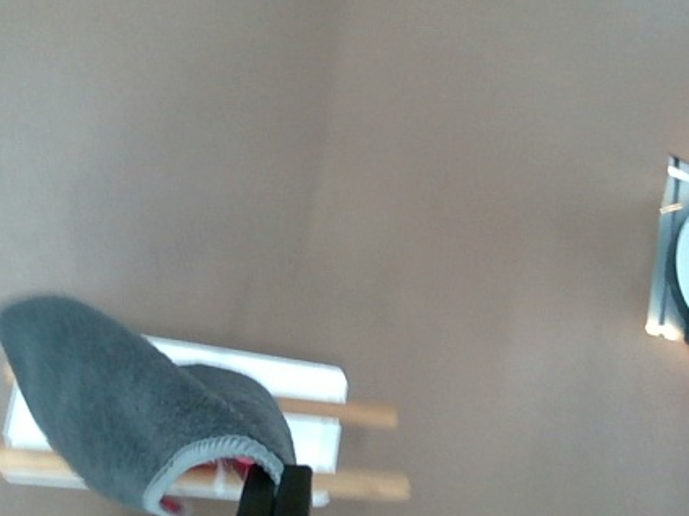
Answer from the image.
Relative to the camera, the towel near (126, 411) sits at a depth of 0.174 m.
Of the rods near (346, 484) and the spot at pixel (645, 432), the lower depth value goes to the rods near (346, 484).
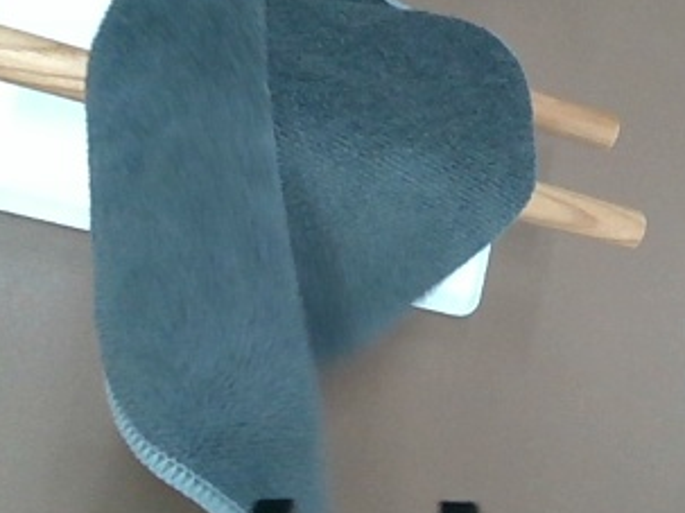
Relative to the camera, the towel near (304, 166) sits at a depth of 0.246 m.
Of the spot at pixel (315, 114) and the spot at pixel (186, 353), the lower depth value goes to the spot at pixel (186, 353).
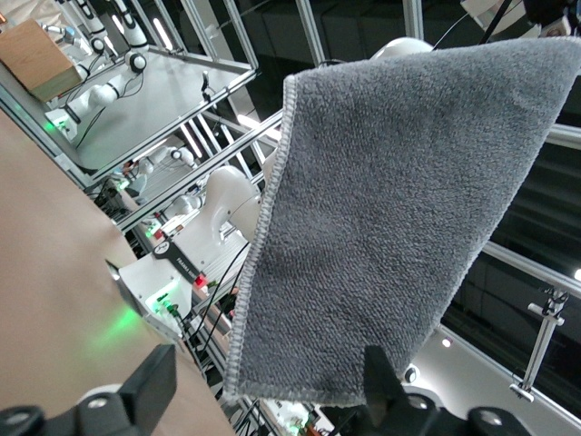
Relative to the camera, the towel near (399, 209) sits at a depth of 0.160 m.
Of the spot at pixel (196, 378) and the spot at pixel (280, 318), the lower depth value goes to the spot at pixel (280, 318).
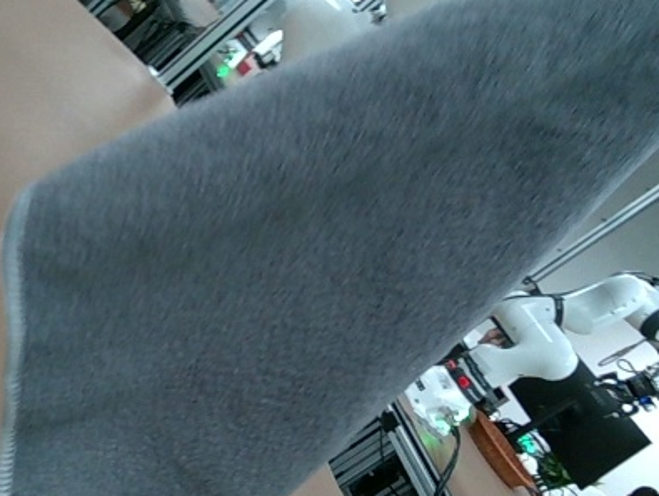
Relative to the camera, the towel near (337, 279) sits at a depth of 0.177 m.
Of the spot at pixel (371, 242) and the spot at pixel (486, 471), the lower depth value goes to the spot at pixel (371, 242).
